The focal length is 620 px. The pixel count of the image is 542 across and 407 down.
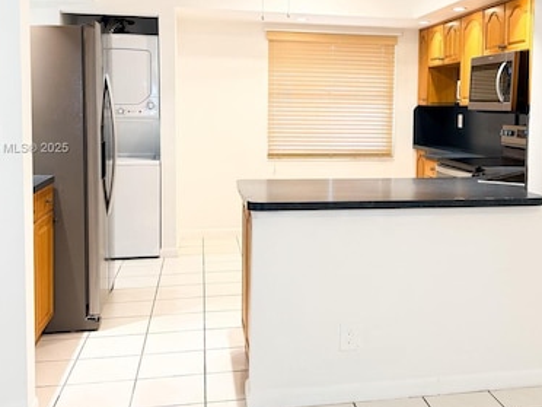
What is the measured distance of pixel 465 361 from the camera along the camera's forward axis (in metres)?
2.78

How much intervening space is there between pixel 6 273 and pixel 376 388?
158cm

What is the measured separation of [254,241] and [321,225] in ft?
0.94

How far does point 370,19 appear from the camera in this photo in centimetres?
550

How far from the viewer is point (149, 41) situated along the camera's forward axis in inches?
204

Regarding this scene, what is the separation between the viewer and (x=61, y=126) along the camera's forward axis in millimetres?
3487

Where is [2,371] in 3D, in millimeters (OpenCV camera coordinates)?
(-1024, 637, 2603)

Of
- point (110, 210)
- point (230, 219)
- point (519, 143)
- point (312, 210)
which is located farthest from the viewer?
point (230, 219)

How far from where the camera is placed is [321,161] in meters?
6.21

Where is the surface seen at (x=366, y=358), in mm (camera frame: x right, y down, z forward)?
(421, 671, 2734)

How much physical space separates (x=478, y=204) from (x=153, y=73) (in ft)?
11.1

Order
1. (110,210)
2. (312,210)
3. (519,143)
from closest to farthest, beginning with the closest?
(312,210) → (519,143) → (110,210)

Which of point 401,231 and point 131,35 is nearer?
point 401,231

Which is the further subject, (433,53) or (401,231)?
(433,53)

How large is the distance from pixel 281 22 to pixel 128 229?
7.62 ft

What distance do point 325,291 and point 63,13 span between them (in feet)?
11.8

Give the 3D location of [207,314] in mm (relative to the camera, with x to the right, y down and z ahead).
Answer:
(-374, 668, 3925)

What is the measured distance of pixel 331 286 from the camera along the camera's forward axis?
2.67m

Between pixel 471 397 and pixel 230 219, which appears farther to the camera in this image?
pixel 230 219

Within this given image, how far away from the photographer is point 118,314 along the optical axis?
3989 mm

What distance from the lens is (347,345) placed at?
271cm

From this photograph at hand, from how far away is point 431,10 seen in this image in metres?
4.94

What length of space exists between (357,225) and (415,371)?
2.34 feet
